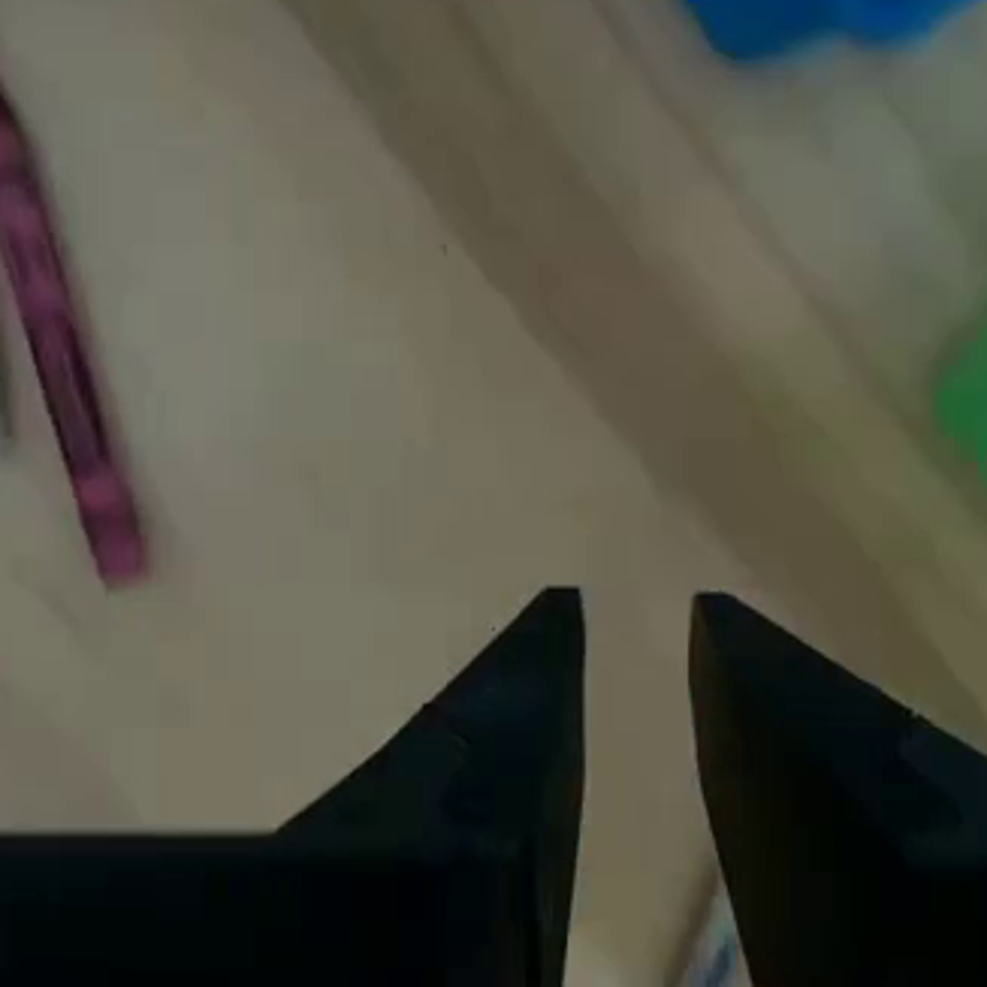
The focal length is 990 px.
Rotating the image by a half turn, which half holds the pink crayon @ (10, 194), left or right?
right

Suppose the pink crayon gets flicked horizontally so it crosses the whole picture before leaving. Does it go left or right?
right

